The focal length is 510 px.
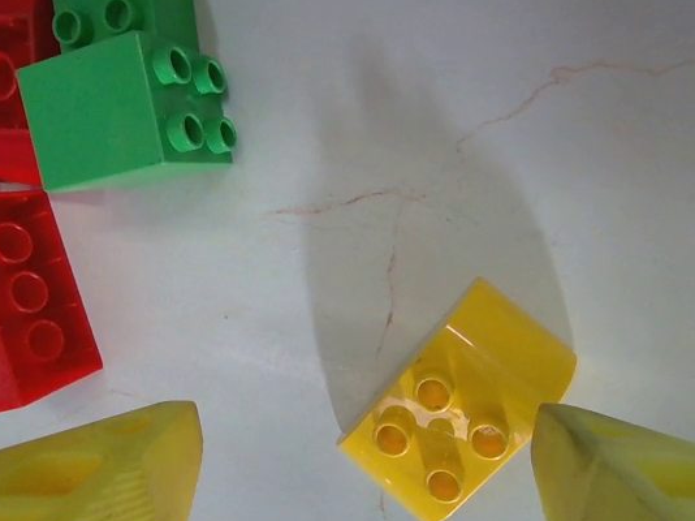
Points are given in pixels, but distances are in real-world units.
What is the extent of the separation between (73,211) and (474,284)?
5.16 inches

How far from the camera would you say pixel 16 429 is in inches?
7.71

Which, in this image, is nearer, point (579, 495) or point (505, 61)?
point (579, 495)

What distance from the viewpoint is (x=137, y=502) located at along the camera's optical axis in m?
0.07

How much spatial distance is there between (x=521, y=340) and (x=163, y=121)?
10.0cm

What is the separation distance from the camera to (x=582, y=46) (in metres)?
0.12

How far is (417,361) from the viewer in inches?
4.81

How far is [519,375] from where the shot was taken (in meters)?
0.12

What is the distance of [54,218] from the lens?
0.561 ft

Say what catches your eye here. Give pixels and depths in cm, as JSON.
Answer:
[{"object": "yellow brick", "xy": [461, 401], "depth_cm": 12.0}, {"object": "bench", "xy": [598, 128], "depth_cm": 11.9}]

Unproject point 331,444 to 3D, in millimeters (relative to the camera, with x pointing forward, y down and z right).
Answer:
(155, 55, -5)

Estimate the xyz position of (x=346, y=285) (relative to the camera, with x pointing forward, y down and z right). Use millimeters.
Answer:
(145, 7, 0)

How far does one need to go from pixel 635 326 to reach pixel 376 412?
67 millimetres

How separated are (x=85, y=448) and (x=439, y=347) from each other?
76 millimetres

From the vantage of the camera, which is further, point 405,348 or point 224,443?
point 224,443

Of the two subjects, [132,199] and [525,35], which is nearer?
[525,35]

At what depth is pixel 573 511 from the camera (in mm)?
78

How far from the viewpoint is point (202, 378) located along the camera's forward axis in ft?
0.54
